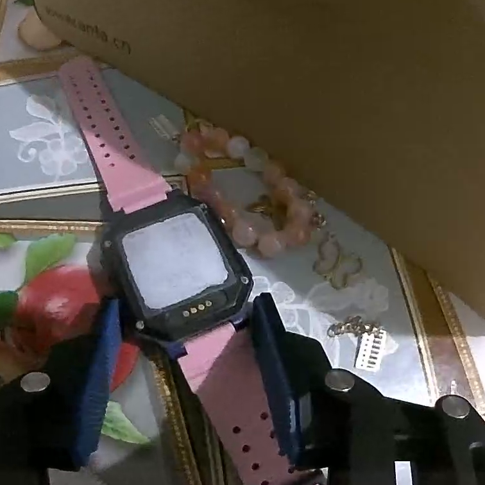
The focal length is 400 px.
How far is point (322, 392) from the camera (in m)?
0.071
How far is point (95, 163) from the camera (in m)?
0.138
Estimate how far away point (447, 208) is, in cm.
9.3
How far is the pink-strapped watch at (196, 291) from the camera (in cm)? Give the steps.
Real span: about 3.5 cm
Edge pixels: (137, 328), (245, 262)
Span in the image = sqrt((245 - 137)^2 + (328 - 262)^2) = 127 px
Distance = focal length * real span / span in the image = 400 * 3.5 / 127 = 11.0 cm
